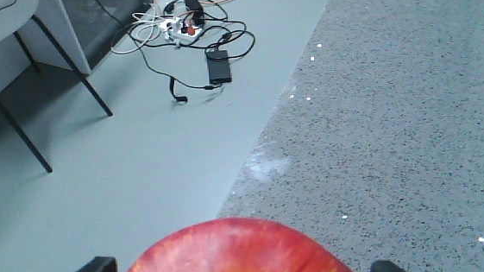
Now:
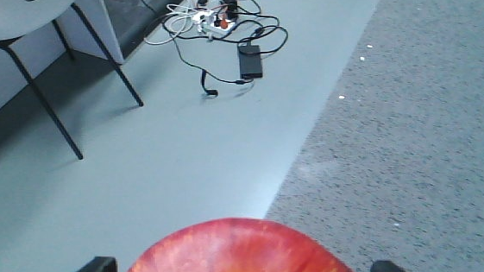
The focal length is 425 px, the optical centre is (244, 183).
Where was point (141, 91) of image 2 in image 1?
[109, 101]
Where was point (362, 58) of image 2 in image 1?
[312, 57]
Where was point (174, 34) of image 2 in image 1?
[141, 42]
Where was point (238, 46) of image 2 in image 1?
[206, 52]
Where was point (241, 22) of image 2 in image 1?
[208, 28]
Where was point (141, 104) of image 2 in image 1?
[110, 114]
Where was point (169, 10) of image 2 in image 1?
[135, 19]
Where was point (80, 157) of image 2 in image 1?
[49, 171]
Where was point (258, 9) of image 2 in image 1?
[225, 15]
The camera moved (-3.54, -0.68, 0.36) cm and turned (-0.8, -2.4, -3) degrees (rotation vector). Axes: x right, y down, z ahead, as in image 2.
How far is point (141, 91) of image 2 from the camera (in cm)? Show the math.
In image 1: (109, 101)
Lens distortion: small
With the camera's turn undone = (109, 101) rotated by (0.8, 2.4, 3) degrees = (133, 89)
Shift in x = 133 − 141 = -8 px, too small to triangulate
Estimated depth ≈ 187.1 cm
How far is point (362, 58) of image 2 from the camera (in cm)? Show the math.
In image 1: (312, 57)
Lens distortion: small
With the camera's turn undone = (312, 57) rotated by (0.8, 2.4, 3) degrees = (337, 54)
Shift in x = 337 − 362 = -25 px
Pixels from centre = 337 − 244 = 93 px
Depth = (focal length × move right − pixels from centre × move ahead) ÷ shift = (425 × (-3.54) − 93 × 0.36) ÷ (-25) = (-1504.5 − 33.48) ÷ (-25) = -1537.98 ÷ (-25) = 61.5 cm
